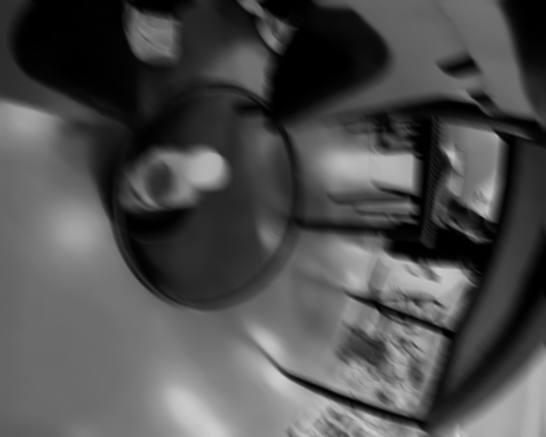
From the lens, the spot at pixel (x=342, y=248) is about 1222mm away.
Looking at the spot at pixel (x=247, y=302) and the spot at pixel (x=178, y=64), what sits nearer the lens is the spot at pixel (x=178, y=64).
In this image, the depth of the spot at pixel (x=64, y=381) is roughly 239mm.
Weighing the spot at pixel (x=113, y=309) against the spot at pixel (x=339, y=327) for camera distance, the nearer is the spot at pixel (x=113, y=309).
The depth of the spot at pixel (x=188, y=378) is 513mm.
